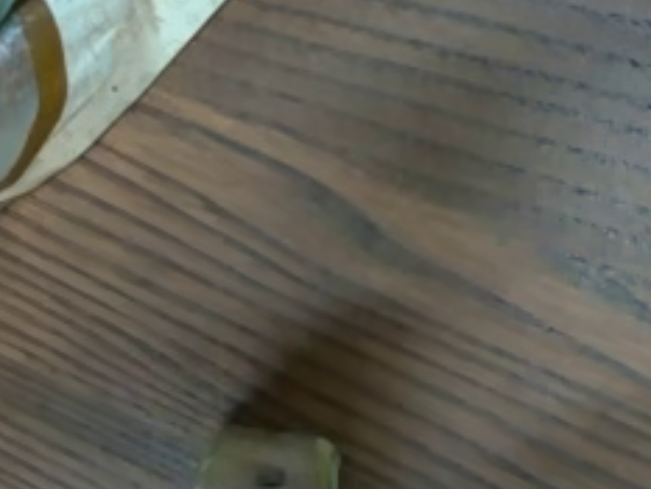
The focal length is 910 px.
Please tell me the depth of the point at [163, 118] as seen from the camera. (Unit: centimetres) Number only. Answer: 20.2
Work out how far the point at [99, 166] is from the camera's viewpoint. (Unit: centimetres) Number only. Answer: 20.5
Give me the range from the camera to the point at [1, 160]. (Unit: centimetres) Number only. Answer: 18.6
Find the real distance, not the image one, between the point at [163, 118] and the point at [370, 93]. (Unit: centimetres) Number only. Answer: 4.6
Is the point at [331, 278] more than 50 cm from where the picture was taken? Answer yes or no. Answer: No
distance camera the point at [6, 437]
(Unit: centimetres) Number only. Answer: 21.0
